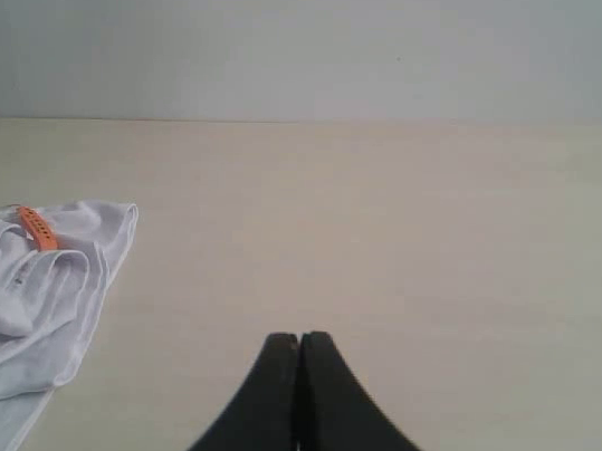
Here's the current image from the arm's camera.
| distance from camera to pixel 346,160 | 58.8 cm. |
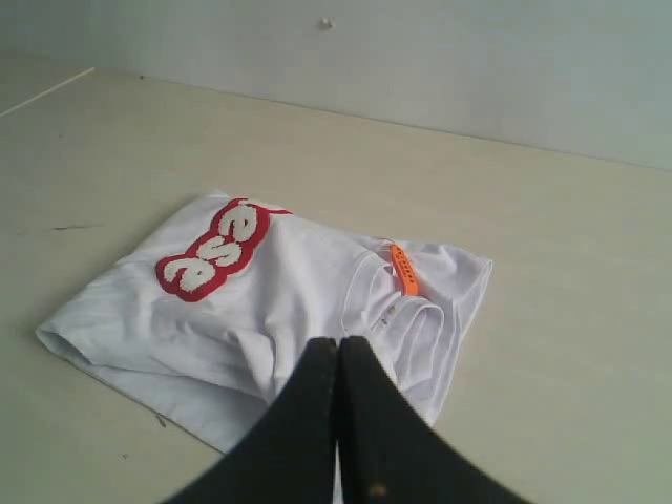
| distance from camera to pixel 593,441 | 34.7 cm. |
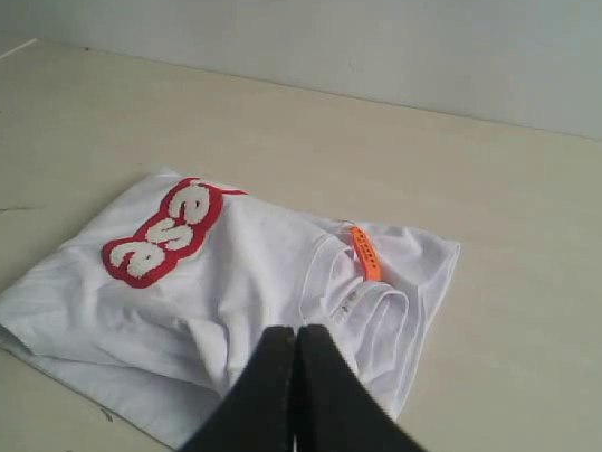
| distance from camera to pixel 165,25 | 80.0 cm. |
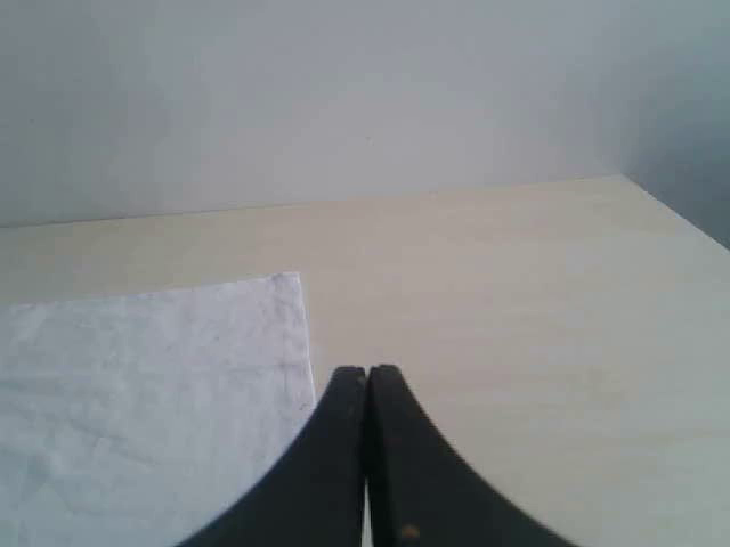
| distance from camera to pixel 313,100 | 62.0 cm. |
